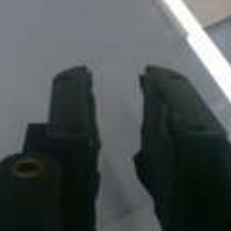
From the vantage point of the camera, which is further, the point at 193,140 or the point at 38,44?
the point at 38,44

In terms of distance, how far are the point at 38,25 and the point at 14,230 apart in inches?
4.63

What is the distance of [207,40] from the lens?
0.162m

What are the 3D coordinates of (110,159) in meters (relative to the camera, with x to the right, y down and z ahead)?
(-0.002, 0.013, 0.127)

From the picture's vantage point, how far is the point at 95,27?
16.2 centimetres

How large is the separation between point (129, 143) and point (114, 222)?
0.025 meters

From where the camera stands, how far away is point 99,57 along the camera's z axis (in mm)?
156

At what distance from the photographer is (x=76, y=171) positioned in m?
0.074

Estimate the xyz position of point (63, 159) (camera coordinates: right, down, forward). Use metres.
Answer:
(-0.009, 0.008, 0.075)

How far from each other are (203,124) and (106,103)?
6.8 cm

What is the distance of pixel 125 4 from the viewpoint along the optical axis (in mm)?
167

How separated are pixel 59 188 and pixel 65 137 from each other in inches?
0.47

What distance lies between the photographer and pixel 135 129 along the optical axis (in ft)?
0.444

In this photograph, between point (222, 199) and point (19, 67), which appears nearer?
point (222, 199)

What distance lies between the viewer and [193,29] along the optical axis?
16.3 centimetres

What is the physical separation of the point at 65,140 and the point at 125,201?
60 millimetres

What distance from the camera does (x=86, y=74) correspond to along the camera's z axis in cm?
9.8

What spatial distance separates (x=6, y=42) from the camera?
0.519 ft

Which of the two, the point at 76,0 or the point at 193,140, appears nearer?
the point at 193,140

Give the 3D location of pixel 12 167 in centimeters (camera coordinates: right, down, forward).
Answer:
(-1.8, 0.9, 7.0)
